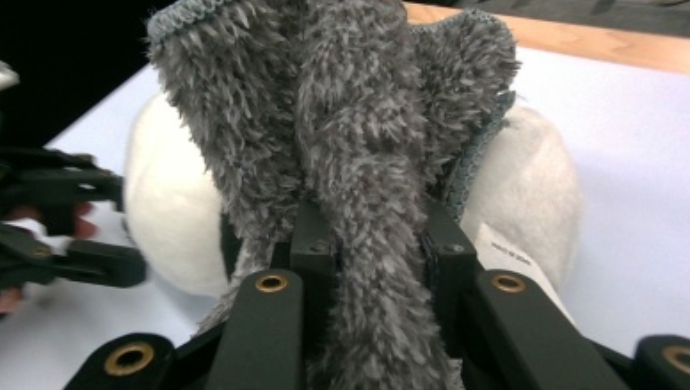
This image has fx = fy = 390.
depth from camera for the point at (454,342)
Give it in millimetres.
76 millimetres
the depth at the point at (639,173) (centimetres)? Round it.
23 centimetres
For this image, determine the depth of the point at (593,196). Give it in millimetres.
227 millimetres
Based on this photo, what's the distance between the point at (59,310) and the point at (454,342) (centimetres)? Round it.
32 centimetres
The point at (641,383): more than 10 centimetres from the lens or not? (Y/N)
N
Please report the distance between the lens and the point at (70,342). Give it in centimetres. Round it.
26 centimetres
